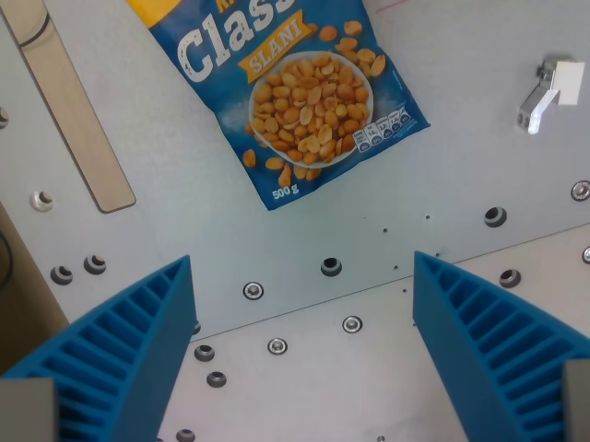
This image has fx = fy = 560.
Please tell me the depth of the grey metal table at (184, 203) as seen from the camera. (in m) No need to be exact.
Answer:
0.45 metres.
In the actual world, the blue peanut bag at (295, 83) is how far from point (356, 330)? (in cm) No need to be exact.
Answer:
23 centimetres.
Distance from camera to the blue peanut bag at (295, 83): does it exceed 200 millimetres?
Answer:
Yep.
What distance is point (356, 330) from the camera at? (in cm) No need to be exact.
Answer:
50 centimetres.
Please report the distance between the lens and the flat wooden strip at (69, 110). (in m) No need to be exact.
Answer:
0.41 metres.
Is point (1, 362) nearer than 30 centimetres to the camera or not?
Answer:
Nope.
